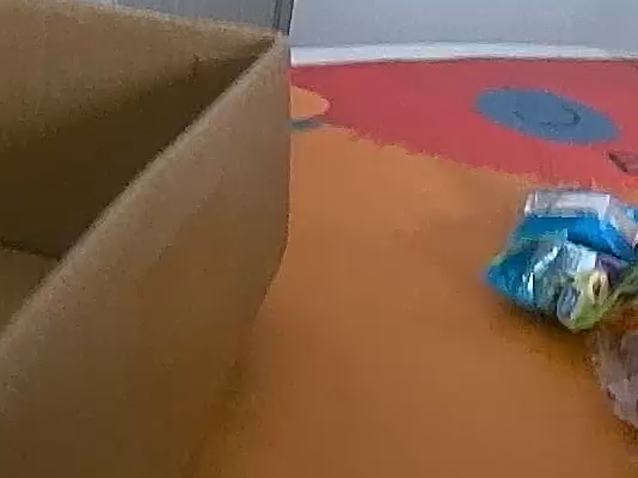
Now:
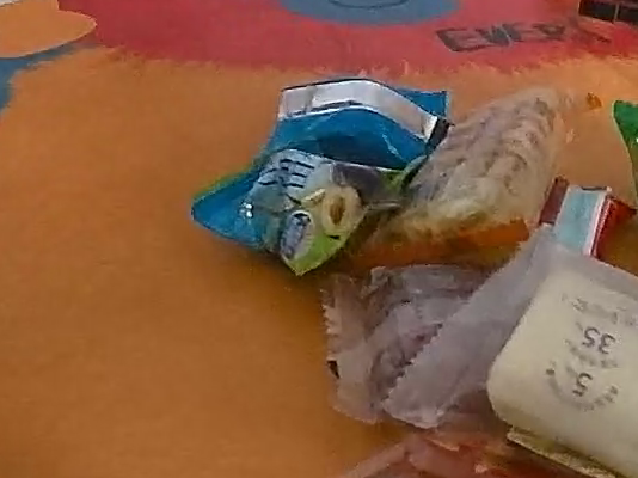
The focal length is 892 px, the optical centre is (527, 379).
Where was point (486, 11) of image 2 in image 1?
out of view
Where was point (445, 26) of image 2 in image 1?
[613, 149]
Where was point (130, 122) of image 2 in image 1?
[391, 194]
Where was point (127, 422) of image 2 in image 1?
[460, 414]
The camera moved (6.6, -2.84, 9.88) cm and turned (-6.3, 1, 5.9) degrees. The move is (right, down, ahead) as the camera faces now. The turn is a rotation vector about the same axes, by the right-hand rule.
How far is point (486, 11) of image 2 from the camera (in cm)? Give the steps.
Match in image 1: out of view, so can't triangulate
Depth ≈ 44.2 cm
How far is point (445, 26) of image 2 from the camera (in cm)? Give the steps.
Match in image 1: (613, 149)
Lens distortion: too large to triangulate
Depth ≈ 41.3 cm
